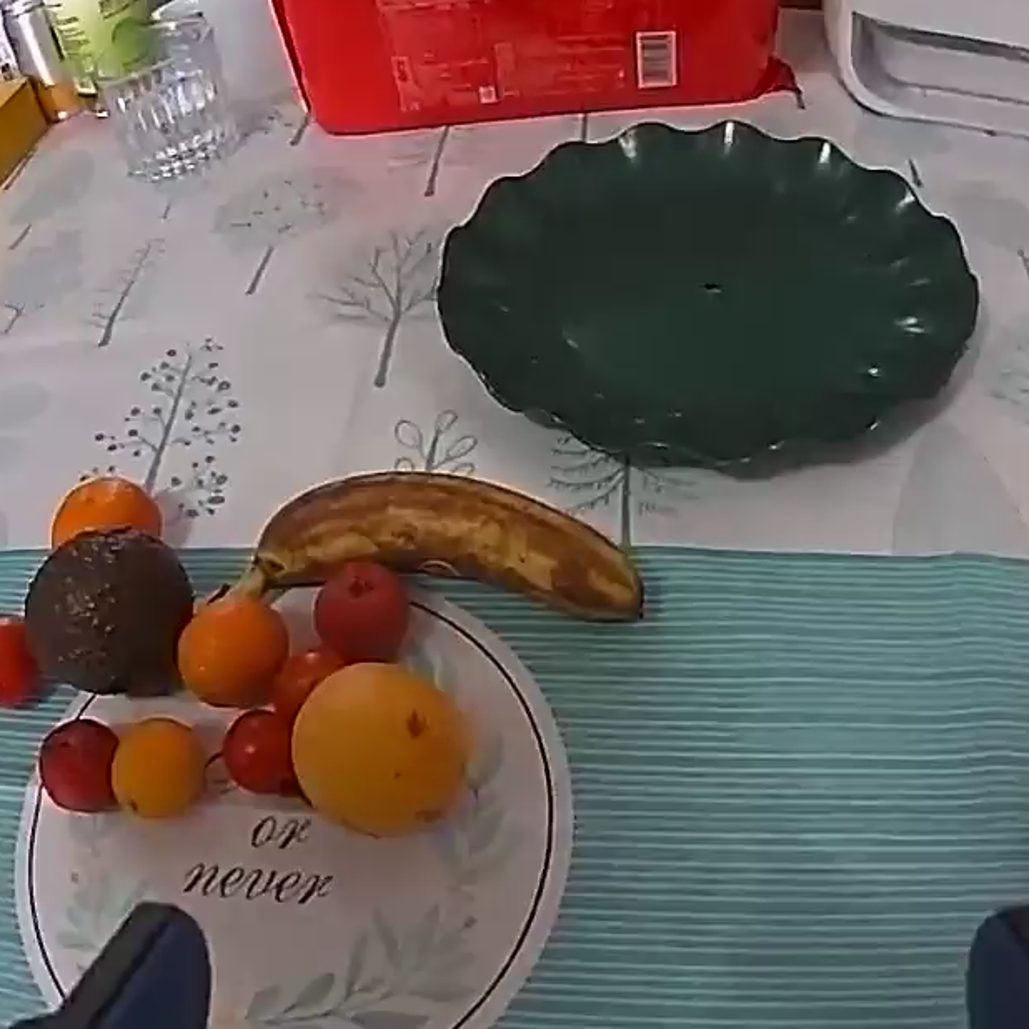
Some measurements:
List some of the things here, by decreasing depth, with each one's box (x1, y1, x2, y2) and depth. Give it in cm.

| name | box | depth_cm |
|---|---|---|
| dark green scalloped plate | [438, 122, 979, 468] | 44.6 |
| small orange fruit | [50, 475, 163, 549] | 37.0 |
| brown spotted banana | [236, 471, 643, 619] | 35.1 |
| red tomato | [315, 561, 410, 663] | 34.4 |
| small orange fruit | [176, 593, 290, 708] | 33.0 |
| red tomato | [221, 709, 295, 794] | 32.3 |
| dark avocado | [23, 529, 193, 696] | 32.2 |
| red tomato | [38, 718, 118, 813] | 31.7 |
| yellow round fruit | [110, 718, 206, 819] | 31.6 |
| yellow round fruit | [291, 663, 468, 836] | 29.6 |

